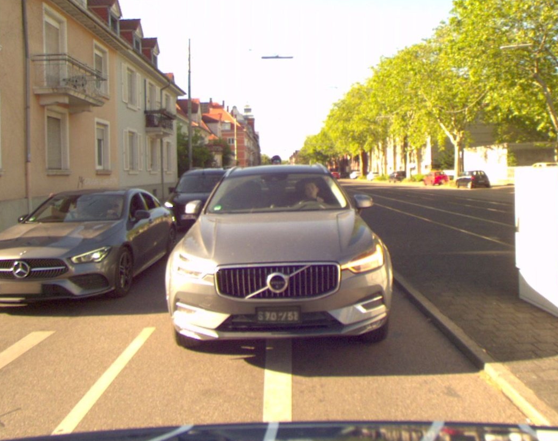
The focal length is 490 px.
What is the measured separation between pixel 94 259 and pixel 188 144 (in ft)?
117

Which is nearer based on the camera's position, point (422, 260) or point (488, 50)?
point (422, 260)

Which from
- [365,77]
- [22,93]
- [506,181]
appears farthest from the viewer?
[365,77]

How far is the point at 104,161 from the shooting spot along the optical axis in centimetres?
2066

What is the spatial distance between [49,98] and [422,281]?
12576 mm

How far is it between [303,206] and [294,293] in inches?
98.1

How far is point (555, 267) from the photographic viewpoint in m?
4.60

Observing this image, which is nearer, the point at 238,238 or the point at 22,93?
the point at 238,238

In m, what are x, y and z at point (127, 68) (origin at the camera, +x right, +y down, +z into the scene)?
(-7.33, -7.29, 22.72)

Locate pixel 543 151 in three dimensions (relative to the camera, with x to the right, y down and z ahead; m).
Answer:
(23.61, -6.19, 43.43)

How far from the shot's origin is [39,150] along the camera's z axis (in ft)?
48.1

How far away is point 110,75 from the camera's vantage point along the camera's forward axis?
20.6m

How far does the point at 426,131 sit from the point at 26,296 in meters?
48.2

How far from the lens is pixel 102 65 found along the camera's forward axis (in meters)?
20.2

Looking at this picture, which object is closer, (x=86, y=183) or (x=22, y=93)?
(x=22, y=93)

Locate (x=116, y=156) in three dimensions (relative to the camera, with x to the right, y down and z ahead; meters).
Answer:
(-7.30, -2.91, 21.56)

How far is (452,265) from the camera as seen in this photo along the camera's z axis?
7948 mm

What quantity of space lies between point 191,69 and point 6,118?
2662 centimetres

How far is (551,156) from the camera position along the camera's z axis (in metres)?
43.5

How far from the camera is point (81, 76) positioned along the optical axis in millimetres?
15079

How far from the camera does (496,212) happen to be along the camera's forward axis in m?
16.5

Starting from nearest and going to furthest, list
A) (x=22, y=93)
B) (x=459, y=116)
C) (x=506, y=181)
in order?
(x=22, y=93) < (x=506, y=181) < (x=459, y=116)

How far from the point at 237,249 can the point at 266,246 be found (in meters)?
0.25
